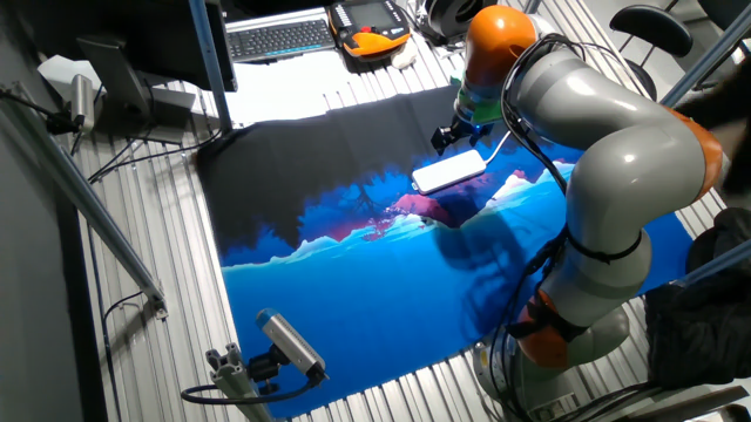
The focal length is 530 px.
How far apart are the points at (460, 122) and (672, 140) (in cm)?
54.3
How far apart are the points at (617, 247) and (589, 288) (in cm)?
11.8
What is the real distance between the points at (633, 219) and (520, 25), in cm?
42.5
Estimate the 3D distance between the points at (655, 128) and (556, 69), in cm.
18.9
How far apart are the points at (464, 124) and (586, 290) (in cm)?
48.5
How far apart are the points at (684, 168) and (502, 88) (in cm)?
43.2
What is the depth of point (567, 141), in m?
0.859
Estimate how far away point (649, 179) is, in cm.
69.6
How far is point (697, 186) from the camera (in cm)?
71.8
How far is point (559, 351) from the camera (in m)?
0.944
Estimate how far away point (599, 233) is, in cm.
75.8
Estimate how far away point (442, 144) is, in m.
1.282
